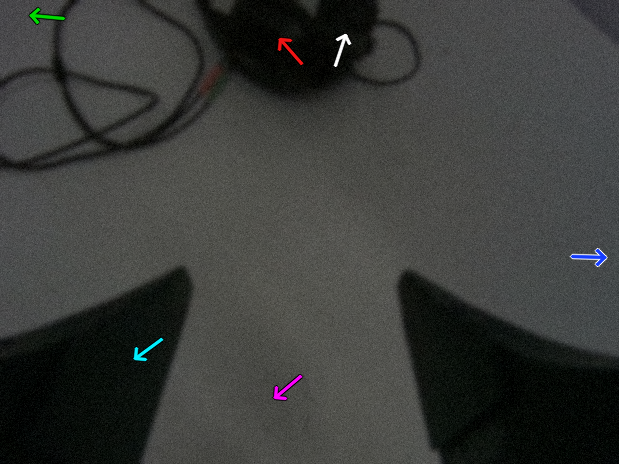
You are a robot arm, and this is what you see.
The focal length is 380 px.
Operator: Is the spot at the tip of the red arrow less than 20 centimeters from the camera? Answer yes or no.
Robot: no
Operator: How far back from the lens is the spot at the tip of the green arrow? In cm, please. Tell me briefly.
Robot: 33.0 centimeters or so.
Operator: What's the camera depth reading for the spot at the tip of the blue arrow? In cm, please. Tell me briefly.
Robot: Close to 35.7 centimeters.
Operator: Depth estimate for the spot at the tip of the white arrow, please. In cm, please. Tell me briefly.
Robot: Roughly 28.4 centimeters.
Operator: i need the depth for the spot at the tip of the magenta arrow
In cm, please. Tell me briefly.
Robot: Around 26.6 centimeters.
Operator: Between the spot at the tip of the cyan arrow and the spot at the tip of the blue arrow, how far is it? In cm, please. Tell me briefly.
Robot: About 41.5 centimeters.
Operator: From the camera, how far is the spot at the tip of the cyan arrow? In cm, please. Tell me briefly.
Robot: That's 10.5 centimeters.
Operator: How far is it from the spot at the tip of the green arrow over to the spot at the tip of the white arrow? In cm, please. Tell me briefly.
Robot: Close to 27.9 centimeters.
